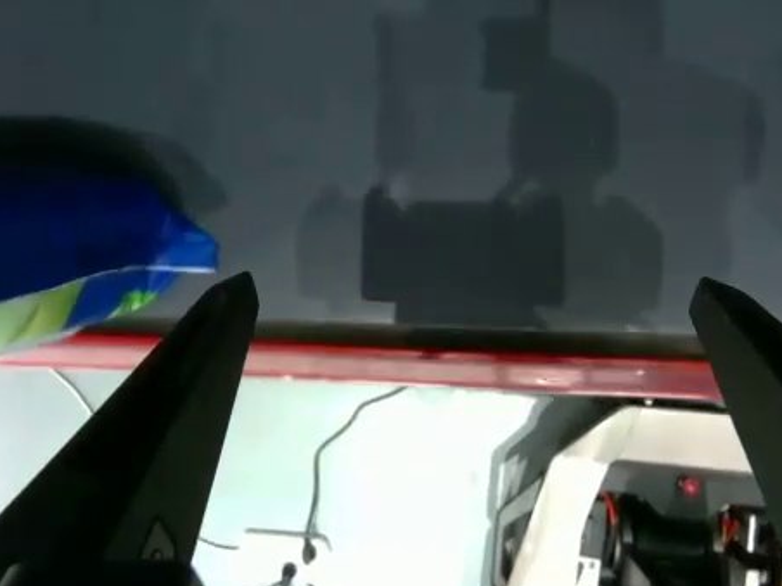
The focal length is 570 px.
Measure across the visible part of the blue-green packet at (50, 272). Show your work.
Physical span ≈ 5.5 cm
Edge pixels: (50, 166), (50, 339)
Apparent span = 339 - 166 = 173 px
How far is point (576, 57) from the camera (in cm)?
20.4
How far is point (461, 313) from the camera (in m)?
0.213
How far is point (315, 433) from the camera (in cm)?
118.0
